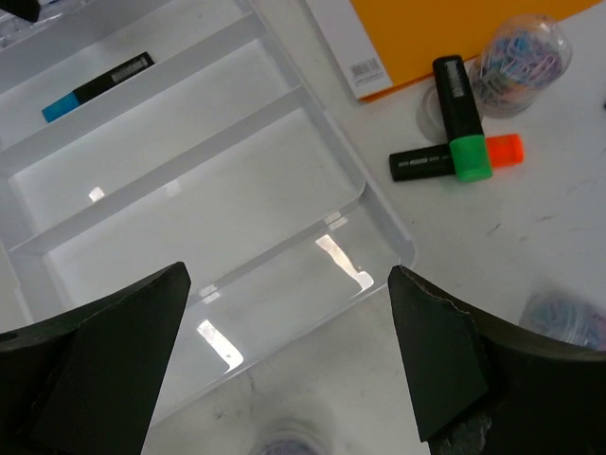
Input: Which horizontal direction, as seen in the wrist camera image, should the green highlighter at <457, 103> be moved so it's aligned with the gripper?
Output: left
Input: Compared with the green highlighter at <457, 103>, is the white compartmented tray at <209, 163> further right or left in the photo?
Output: left
